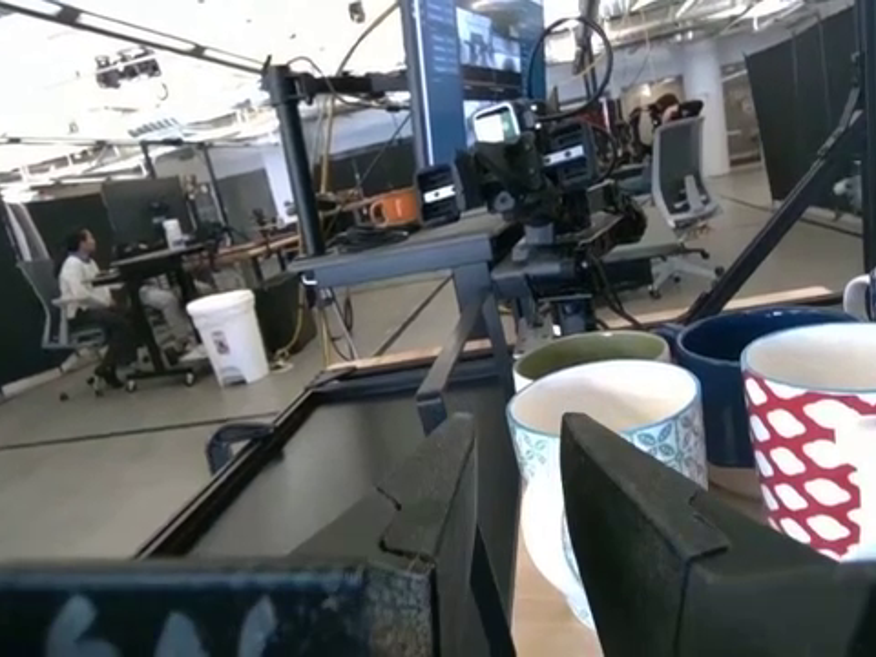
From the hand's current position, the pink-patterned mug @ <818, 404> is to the right.
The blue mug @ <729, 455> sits 27.5 cm from the gripper's fingertips.
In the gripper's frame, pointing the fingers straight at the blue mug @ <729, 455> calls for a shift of 14.1 cm right and 12.6 cm down.
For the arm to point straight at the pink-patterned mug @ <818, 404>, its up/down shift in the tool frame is 4.7 cm down.
